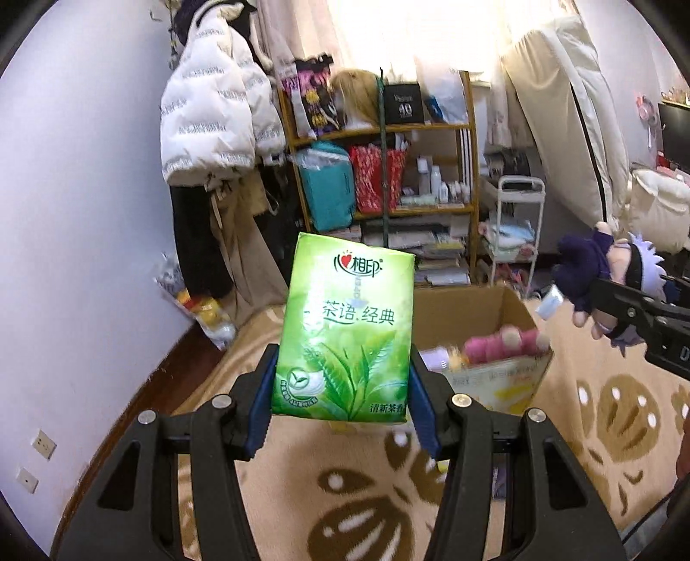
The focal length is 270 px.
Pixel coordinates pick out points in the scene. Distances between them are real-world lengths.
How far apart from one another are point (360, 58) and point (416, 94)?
0.328m

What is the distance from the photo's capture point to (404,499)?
20.6 centimetres

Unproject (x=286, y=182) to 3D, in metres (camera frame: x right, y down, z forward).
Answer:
(-0.240, -0.440, 1.109)

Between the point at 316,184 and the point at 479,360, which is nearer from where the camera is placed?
the point at 479,360

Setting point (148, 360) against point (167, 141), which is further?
point (148, 360)

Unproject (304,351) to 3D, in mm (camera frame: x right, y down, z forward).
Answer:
(-13, 25, 94)

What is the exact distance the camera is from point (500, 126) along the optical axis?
2.734 feet

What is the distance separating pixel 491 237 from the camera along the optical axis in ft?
2.833

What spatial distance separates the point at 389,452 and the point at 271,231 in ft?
3.302

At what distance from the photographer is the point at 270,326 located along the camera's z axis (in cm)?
52.7

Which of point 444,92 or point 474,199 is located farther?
point 474,199

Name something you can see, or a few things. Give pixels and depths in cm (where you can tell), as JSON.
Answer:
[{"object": "blanket", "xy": [604, 414]}, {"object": "green tissue pack", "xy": [345, 328], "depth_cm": 9.7}]

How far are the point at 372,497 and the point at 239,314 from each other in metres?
0.996

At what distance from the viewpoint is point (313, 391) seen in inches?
3.53

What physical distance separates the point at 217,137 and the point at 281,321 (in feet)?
1.691

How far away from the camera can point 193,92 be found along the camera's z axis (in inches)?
20.55

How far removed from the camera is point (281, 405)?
0.088 meters

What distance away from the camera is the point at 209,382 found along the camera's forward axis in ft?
1.446
